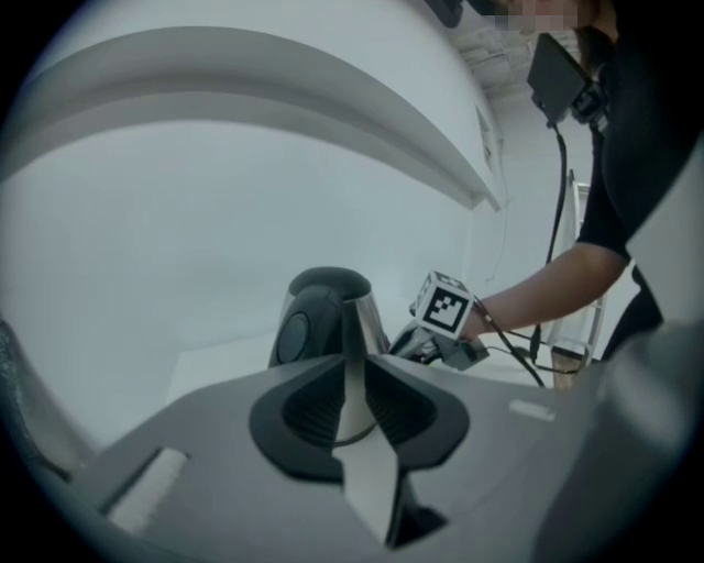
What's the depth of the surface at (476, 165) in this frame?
Close to 0.677m.
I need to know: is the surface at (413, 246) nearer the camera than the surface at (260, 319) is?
No.
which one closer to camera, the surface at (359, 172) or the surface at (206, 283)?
The surface at (206, 283) is closest.
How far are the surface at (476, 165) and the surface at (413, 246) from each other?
Estimated: 0.636m.
